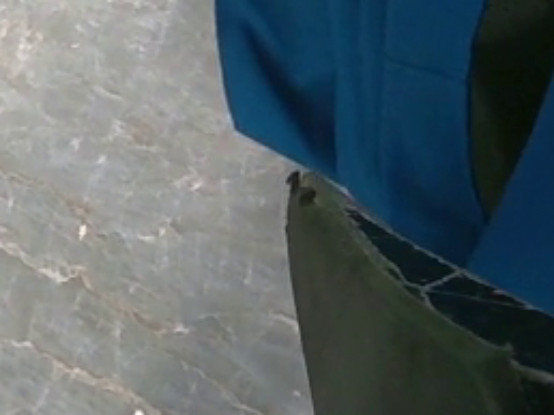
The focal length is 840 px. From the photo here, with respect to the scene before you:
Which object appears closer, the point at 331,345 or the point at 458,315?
the point at 458,315

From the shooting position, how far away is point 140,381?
0.345m

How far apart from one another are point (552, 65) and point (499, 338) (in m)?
0.122

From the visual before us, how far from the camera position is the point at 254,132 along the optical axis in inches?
11.25

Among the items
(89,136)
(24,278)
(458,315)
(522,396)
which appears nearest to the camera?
(522,396)

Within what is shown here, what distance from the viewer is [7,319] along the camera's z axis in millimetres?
348

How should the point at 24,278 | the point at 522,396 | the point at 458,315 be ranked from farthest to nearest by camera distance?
the point at 24,278
the point at 458,315
the point at 522,396

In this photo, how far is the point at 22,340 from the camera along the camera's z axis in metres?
0.350

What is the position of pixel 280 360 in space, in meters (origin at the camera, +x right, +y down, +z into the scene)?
(0.000, 0.056, 0.328)

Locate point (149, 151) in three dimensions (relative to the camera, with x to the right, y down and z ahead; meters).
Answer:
(-0.048, -0.021, 0.311)

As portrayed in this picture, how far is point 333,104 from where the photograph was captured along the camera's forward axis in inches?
10.90

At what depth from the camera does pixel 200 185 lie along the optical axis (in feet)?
1.021

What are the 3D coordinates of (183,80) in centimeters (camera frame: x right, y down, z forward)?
(-3.4, -4.6, 29.9)

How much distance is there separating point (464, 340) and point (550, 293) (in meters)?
0.122

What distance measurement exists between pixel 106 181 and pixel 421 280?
233 mm

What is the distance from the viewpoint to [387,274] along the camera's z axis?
10.1 cm

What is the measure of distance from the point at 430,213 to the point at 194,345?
14.1 cm

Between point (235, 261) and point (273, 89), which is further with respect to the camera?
point (235, 261)

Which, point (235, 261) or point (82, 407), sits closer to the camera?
point (235, 261)

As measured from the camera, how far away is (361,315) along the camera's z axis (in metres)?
0.103

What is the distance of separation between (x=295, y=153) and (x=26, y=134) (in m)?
0.109

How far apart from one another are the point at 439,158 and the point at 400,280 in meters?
0.116

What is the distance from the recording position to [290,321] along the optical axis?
1.058ft
